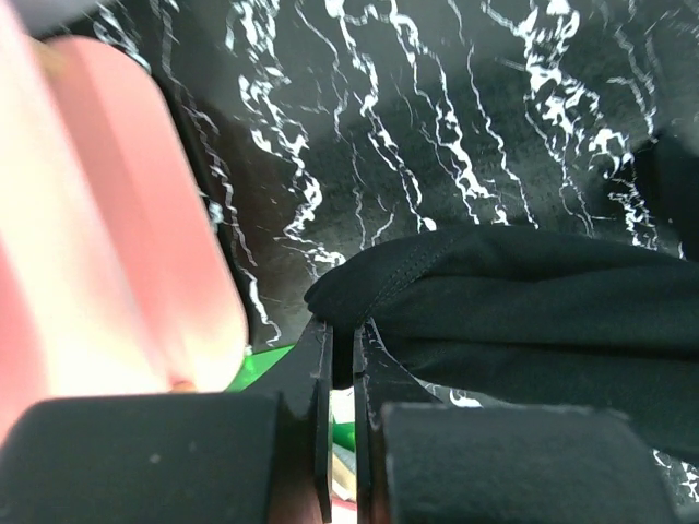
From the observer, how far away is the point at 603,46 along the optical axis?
391mm

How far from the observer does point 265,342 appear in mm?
462

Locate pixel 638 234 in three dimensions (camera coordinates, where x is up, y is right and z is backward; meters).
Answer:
(0.031, 0.278, -0.407)

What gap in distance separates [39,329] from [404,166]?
12.89 inches

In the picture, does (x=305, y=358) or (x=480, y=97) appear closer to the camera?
(x=305, y=358)

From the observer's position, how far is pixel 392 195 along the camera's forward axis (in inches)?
16.87

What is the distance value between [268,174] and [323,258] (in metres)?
0.104

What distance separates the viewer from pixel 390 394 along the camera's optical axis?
0.257 feet

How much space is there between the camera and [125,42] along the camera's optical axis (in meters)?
0.437

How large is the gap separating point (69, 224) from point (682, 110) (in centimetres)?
51.4

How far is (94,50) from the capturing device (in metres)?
0.412

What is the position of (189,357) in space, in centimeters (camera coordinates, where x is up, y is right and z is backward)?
(-9.5, -16.8, -44.0)

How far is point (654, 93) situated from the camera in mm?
392

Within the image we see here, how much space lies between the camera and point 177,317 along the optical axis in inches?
17.16

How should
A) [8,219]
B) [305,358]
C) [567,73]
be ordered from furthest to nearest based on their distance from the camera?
[567,73] → [8,219] → [305,358]

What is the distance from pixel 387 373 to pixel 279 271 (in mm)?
370
